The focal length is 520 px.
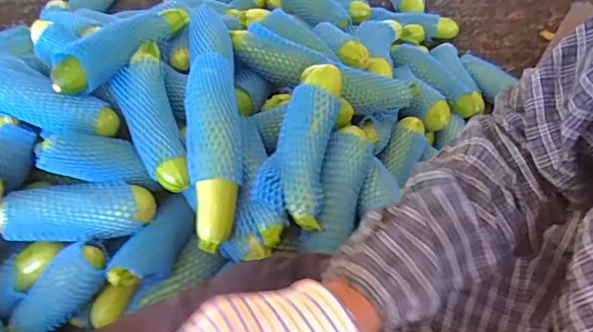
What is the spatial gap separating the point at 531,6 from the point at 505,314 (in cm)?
106.8

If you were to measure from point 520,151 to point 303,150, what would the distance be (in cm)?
32.5

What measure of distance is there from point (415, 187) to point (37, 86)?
0.53 m

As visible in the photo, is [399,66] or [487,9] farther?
[487,9]

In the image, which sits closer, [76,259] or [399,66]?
[76,259]

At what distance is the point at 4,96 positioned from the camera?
26.83 inches

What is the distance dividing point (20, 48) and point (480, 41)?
1.08 metres

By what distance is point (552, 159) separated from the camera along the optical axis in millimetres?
340

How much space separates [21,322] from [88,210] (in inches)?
6.77

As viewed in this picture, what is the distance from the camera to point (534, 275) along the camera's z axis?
438mm

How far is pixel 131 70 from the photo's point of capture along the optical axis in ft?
2.37

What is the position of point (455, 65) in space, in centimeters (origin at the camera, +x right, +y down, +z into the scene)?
(32.7, -20.7, 106.9)

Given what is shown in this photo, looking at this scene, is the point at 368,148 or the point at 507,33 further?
the point at 507,33

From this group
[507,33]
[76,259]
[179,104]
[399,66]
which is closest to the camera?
[76,259]

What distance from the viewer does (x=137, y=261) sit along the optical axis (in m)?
0.63

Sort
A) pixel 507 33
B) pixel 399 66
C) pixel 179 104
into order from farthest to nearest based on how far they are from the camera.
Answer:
pixel 507 33 > pixel 399 66 > pixel 179 104

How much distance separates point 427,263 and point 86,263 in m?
0.45

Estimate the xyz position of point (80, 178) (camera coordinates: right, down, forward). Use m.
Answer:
(-0.279, 0.016, 0.672)

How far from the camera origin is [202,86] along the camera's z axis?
66.3cm

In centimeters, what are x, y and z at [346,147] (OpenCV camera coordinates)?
(6.6, -2.4, 68.8)

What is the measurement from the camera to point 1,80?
0.68m

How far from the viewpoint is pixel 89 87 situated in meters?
0.70

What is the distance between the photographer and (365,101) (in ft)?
2.58
